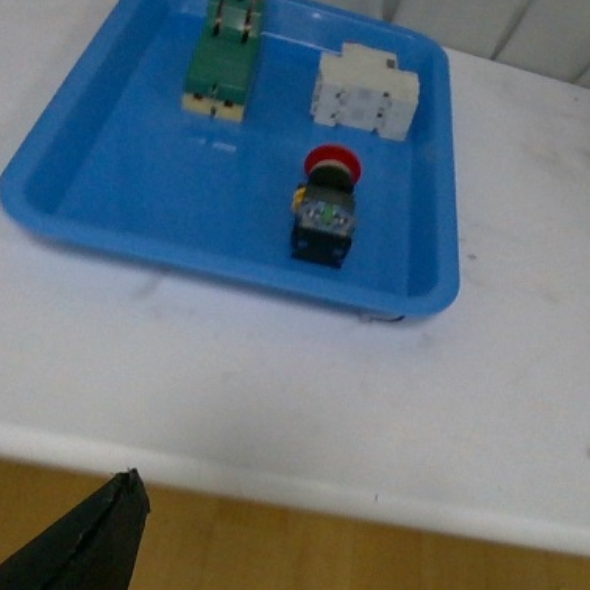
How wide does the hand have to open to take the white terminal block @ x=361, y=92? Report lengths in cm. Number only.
7.4

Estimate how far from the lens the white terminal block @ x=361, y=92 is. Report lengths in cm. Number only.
45.5

